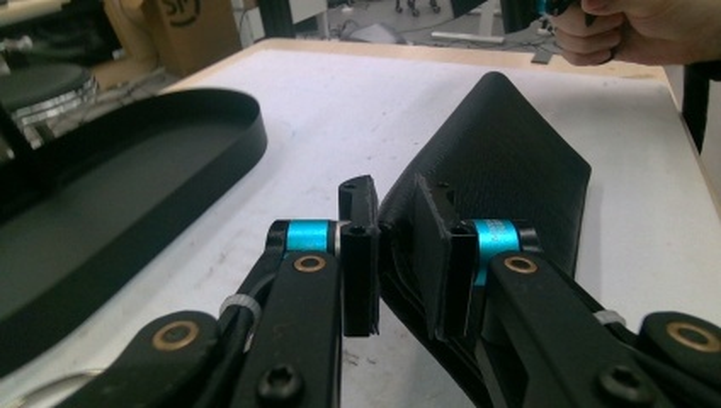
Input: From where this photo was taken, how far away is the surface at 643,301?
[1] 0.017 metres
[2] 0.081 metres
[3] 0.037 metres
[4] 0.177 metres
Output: 4
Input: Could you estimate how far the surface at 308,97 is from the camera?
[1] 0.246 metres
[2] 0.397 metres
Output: 2
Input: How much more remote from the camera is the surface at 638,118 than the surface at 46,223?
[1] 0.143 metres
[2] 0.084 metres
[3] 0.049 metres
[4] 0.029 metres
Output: 3
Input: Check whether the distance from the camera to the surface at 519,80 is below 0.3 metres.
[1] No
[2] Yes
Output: 1
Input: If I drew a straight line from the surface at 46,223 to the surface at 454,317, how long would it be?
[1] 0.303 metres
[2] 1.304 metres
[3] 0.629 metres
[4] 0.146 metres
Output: 1
